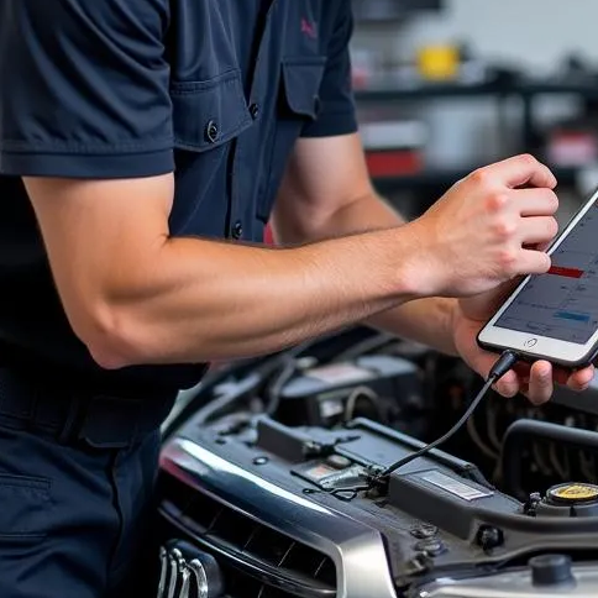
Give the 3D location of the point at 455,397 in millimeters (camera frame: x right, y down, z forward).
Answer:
(209, 132, 2119)

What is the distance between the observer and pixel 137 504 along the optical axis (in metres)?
1.72

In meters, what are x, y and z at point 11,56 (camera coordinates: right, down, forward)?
(-0.25, -0.21, 1.37)

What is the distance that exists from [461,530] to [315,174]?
0.64 meters

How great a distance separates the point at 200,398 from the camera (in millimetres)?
2083

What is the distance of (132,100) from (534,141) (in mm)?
5968

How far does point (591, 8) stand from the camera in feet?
25.9

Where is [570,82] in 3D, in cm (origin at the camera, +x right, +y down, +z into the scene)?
(122, -97, 700)

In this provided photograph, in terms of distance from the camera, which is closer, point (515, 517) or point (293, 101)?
point (515, 517)

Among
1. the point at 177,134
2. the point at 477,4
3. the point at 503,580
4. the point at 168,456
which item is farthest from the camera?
the point at 477,4

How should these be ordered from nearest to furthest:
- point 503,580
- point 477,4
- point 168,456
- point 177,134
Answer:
point 503,580, point 177,134, point 168,456, point 477,4

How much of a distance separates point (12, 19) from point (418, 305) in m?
0.64

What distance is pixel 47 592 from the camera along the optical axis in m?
1.60

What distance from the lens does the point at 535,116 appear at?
7.71m

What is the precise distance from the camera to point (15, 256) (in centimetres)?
153

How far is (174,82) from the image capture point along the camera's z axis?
1.50 meters

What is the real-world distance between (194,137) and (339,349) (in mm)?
742

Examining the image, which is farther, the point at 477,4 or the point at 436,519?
the point at 477,4

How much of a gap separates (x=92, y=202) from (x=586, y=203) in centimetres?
61

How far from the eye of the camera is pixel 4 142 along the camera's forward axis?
1.38 metres

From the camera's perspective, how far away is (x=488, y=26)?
782cm

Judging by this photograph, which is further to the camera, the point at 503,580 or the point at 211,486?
the point at 211,486

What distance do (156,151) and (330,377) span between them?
708 mm
